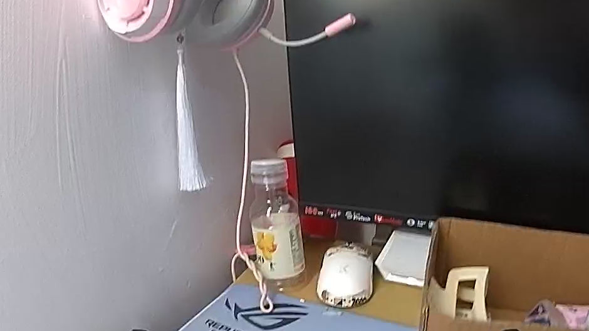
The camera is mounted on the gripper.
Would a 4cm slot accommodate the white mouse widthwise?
nope
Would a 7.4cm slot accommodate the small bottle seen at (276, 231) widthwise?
yep
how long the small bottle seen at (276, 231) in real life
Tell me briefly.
close to 15cm
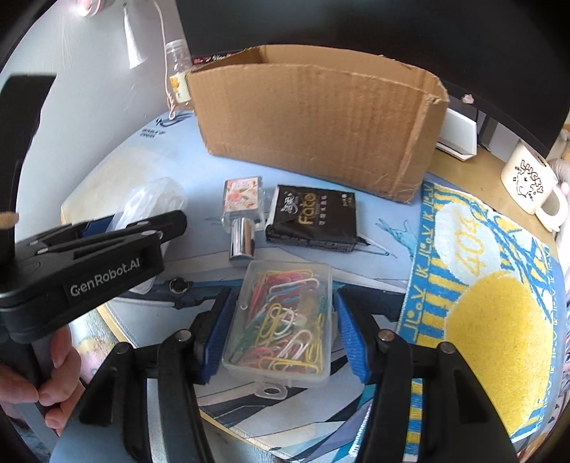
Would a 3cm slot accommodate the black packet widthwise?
nope
